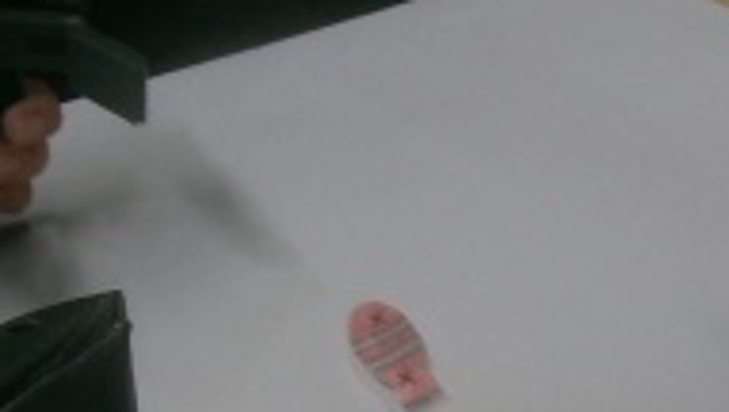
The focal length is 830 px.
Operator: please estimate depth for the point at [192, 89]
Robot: 19.7 inches.
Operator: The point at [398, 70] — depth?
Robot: 19.1 inches.
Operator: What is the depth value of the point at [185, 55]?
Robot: 22.1 inches.
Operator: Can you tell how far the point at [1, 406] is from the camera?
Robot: 2.6 inches.
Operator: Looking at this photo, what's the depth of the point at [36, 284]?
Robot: 14.2 inches.
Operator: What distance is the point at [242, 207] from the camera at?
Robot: 15.2 inches.
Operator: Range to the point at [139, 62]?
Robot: 12.2 inches.
